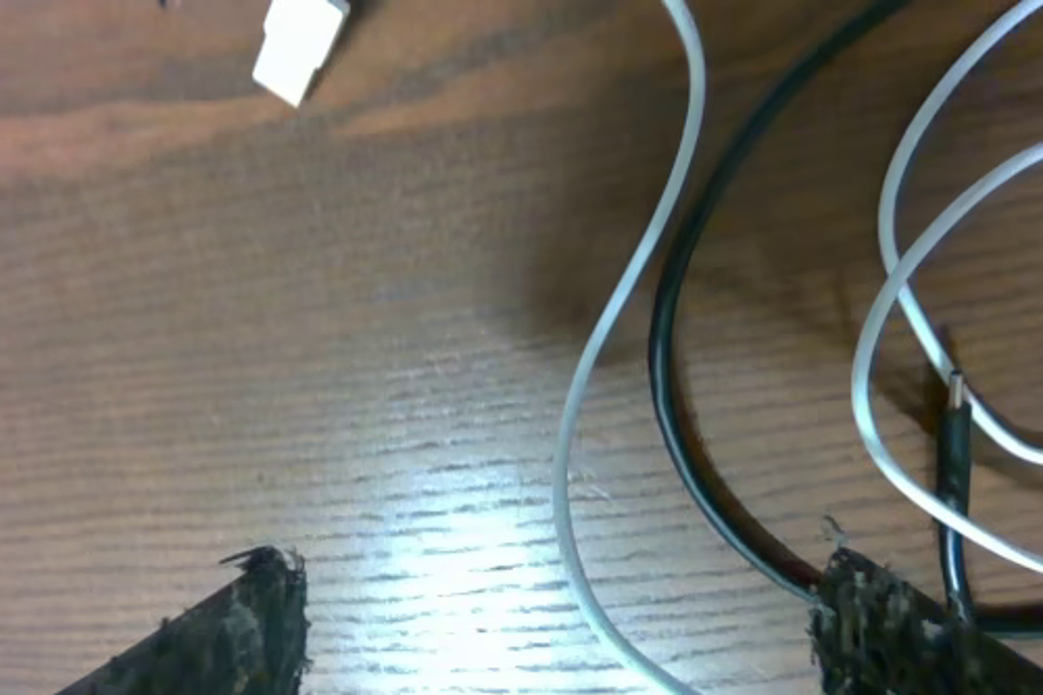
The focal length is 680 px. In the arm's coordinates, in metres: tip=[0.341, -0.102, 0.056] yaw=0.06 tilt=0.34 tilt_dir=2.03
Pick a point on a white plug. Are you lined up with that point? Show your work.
White plug: at (297, 44)
Spot straight below the gripper: (584, 486)
Offset right in the image ~ -0.067 m
Offset up in the image ~ 0.102 m
Image right, in the arm's axes = (cos(yaw), sin(yaw)) = (cos(0.06), sin(0.06)) = (0.998, 0.060)
Image up, in the arm's axes = (-sin(yaw), cos(yaw)) = (-0.060, 0.998)
Move = offset right * image right + offset up * image up = -0.067 * (0.998, 0.060) + 0.102 * (-0.060, 0.998) = (-0.073, 0.098) m
New position = tip + move = (0.341, -0.102) + (-0.073, 0.098) = (0.268, -0.004) m
Distance to move = sqrt((-0.073)**2 + 0.098**2) = 0.122 m
Lined up (within 0.02 m)? 0.122 >= 0.02, so no
